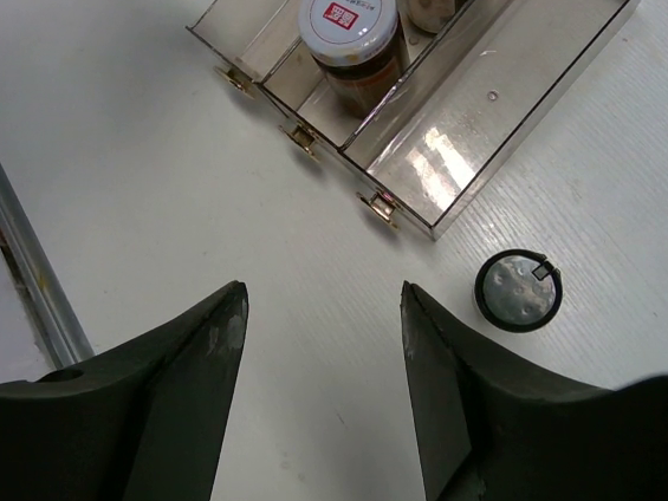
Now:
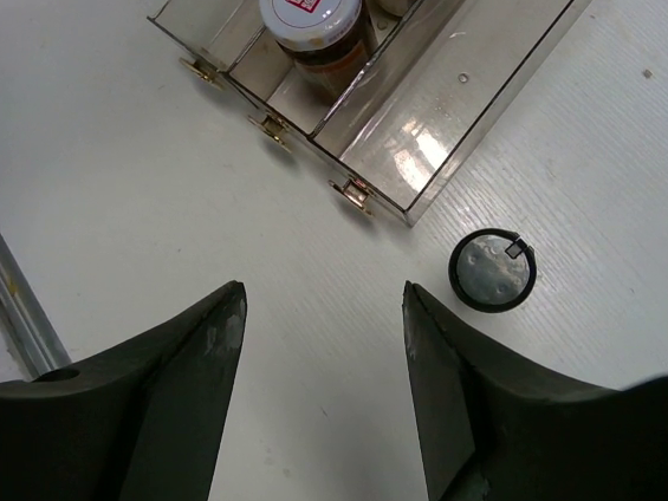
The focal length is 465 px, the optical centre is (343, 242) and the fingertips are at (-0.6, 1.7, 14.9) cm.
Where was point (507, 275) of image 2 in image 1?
[533, 297]
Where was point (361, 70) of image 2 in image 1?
[393, 86]
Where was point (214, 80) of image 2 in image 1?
[247, 90]
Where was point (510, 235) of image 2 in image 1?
[537, 257]
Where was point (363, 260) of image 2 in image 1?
[386, 271]
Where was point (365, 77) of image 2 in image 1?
[397, 93]
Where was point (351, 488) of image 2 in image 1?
[363, 495]
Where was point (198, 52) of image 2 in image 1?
[232, 61]
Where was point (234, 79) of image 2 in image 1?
[268, 90]
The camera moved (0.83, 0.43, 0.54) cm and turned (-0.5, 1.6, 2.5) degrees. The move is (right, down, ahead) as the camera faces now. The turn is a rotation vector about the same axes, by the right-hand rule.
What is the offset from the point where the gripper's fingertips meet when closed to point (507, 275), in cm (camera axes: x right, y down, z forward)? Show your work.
In image 1: (533, 297)
Lens distortion: small
Without the rotation = (533, 297) rotated by (0.5, -1.6, -2.5) degrees = (520, 284)
Parallax in x = 520 − 507 = 13 px
Pixels from centre = 520 − 343 = 177 px
Depth = (focal length × move right − pixels from centre × move ahead) ÷ parallax = (465 × 0.83 − 177 × 0.54) ÷ 13 = (385.95 − 95.58) ÷ 13 = 290.37 ÷ 13 = 22.3 cm
Right of the camera = (x − centre x) × depth ÷ focal length = (507 − 343) × 22.3 ÷ 465 = 7.9 cm
Down from the camera = (y − centre y) × depth ÷ focal length = (275 − 242) × 22.3 ÷ 465 = 1.6 cm
Offset = (right, down, depth) − fingertips = (7.9, 1.6, 22.3) − (-0.6, 1.7, 14.9) = (8.5, -0.1, 7.4) cm
Would closing now pinch that exact spot? no
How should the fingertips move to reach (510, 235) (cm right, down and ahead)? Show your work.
In image 1: (537, 257)
Lens distortion: small, but the parallax is too slight for a reliable depth
Estimated depth ≈ 22.1 cm
Right of the camera = (x − centre x) × depth ÷ focal length = (510 − 343) × 22.1 ÷ 465 = 7.9 cm
Down from the camera = (y − centre y) × depth ÷ focal length = (235 − 242) × 22.1 ÷ 465 = -0.3 cm
Offset = (right, down, depth) − fingertips = (7.9, -0.3, 22.1) − (-0.6, 1.7, 14.9) = (8.5, -2.0, 7.2) cm
Would closing now pinch that exact spot? no
